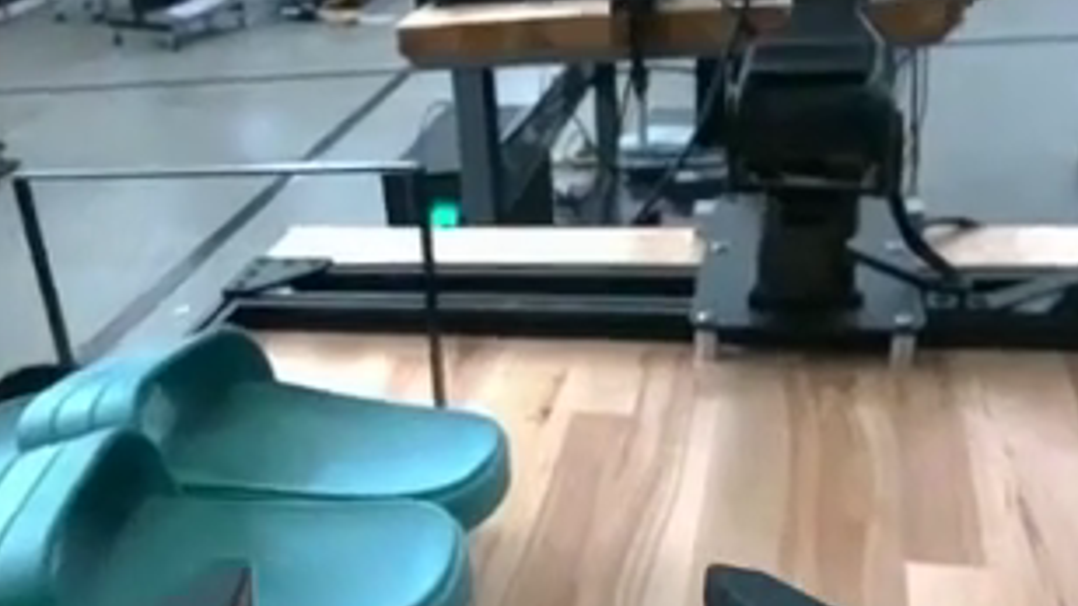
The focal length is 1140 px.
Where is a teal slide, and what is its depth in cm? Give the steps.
Position in the image: (257, 436)
Opposite edges: (40, 392), (505, 447)
Size in the image = √((505 − 40)² + (447 − 392)²) = 468 px
Real size ≈ 21.7 cm
Depth = focal length × real size ÷ size in the image = 1140 × 21.7 ÷ 468 = 52.9 cm
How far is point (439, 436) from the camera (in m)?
0.496
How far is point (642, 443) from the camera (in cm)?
61.9
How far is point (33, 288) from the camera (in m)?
3.421
